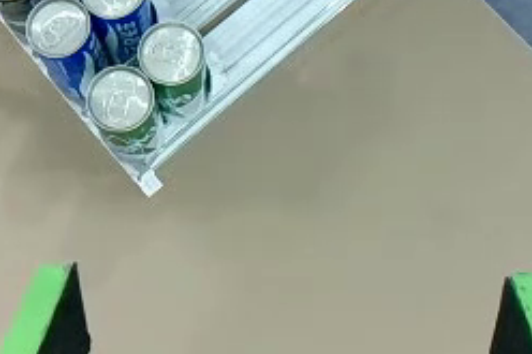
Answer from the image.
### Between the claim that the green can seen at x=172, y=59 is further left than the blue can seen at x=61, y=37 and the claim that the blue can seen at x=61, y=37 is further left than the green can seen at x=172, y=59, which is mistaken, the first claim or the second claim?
the first claim

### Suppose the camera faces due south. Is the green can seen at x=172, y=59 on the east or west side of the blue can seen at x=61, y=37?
west

